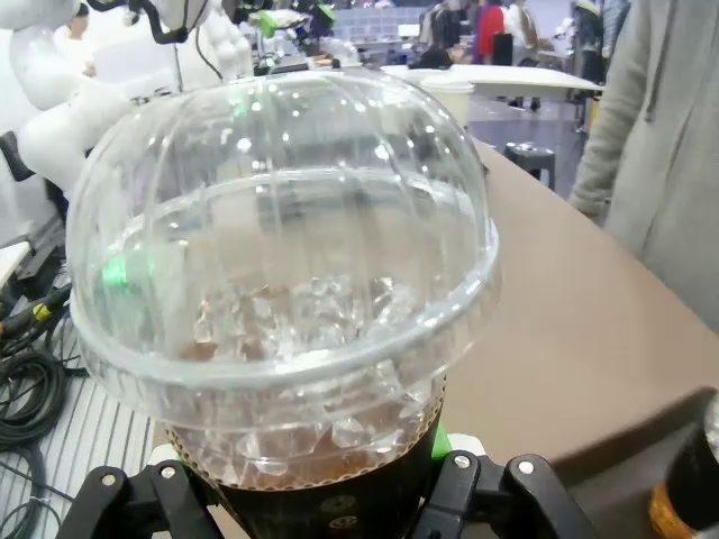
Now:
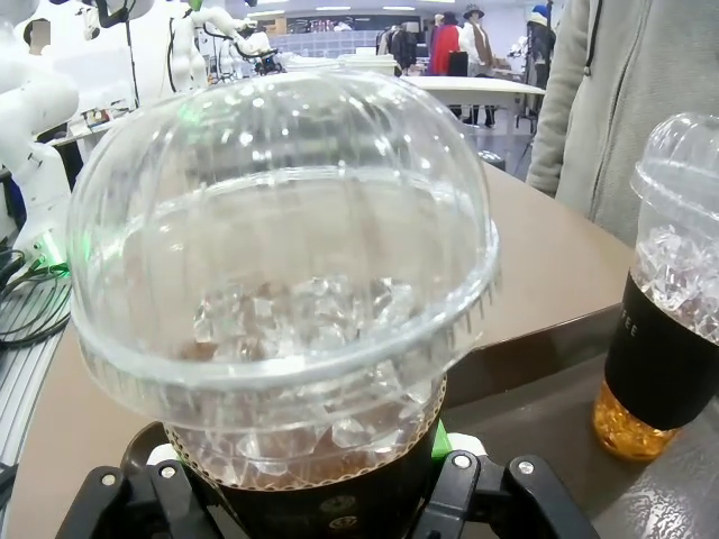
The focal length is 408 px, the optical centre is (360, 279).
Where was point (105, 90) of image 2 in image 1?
[148, 78]
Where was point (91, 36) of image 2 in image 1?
[130, 22]
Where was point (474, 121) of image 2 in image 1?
[520, 104]
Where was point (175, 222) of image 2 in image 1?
moved
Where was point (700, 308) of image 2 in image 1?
out of view
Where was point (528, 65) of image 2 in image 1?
[574, 50]
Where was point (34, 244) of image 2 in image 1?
hidden
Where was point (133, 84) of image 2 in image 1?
[176, 71]
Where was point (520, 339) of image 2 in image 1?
[606, 444]
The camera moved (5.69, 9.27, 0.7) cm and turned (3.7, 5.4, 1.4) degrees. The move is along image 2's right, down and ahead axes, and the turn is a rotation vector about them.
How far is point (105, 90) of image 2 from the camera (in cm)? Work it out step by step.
In image 1: (148, 78)
Lens distortion: too large to triangulate
Depth by eye ≈ 187.6 cm
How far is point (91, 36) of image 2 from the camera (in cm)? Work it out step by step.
In image 1: (130, 22)
Lens distortion: too large to triangulate
Depth by eye ≈ 184.3 cm
